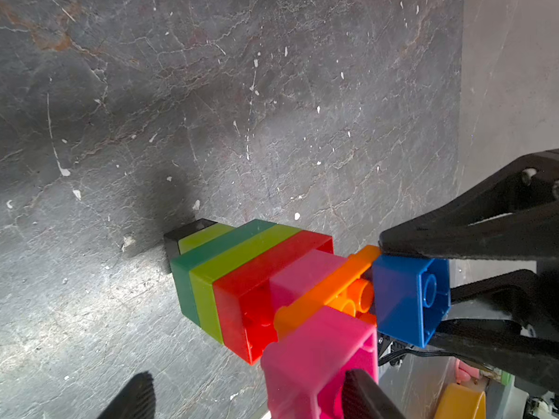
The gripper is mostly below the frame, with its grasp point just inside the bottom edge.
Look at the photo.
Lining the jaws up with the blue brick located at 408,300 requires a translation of 61 mm to the right and 6 mm up.
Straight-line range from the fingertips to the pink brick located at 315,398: 22 mm.
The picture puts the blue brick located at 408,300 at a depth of 121 mm.
